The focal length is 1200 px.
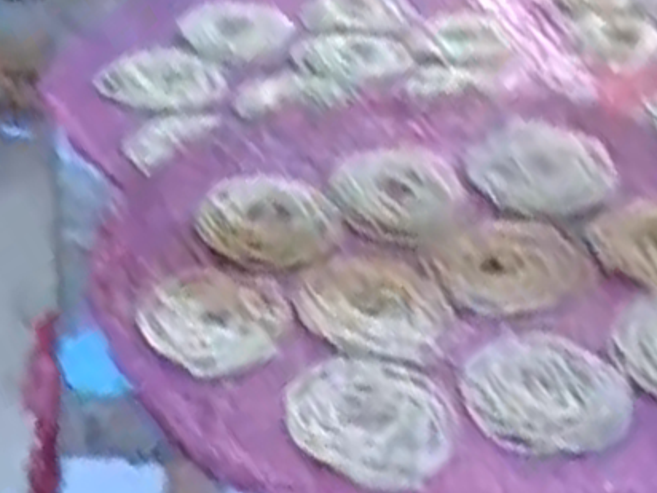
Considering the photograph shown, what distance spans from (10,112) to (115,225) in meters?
0.50

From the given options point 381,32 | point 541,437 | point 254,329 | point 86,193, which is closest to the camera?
point 541,437

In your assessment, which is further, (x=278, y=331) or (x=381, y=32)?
(x=381, y=32)

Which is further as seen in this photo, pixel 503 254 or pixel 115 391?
pixel 503 254

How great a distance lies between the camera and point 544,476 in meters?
0.50

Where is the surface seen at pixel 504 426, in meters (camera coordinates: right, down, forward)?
(0.076, 0.078, 0.519)

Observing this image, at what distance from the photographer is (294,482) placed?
494 millimetres

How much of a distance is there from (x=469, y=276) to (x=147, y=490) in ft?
0.67

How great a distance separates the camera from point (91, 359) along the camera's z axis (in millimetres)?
541

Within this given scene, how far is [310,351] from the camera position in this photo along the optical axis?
555 millimetres

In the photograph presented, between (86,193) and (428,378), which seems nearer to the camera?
(428,378)

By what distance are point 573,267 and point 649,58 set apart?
0.25 meters

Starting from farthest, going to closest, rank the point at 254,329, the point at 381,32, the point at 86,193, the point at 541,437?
the point at 381,32 → the point at 86,193 → the point at 254,329 → the point at 541,437

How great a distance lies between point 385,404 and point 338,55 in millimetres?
320

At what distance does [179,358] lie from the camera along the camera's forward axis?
0.54m

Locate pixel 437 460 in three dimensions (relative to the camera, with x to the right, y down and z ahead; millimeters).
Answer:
(46, 90, 505)

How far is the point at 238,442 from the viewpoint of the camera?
20.21 inches

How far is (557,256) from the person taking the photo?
0.61m

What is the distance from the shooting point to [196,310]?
56.7 centimetres

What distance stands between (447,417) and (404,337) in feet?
0.18

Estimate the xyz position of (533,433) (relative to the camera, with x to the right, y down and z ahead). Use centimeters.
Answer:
(8.8, 8.0, 51.8)

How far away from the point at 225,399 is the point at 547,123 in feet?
0.90

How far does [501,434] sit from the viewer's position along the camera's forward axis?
516mm
